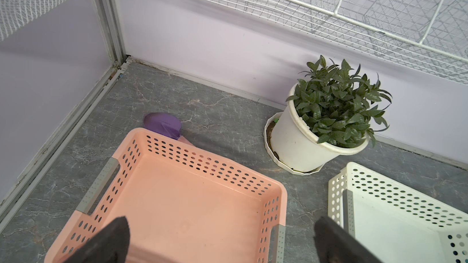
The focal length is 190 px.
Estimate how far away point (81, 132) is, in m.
0.41
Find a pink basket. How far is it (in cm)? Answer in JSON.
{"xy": [208, 158], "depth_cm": 36.1}
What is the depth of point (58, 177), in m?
0.36
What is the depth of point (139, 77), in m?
0.53
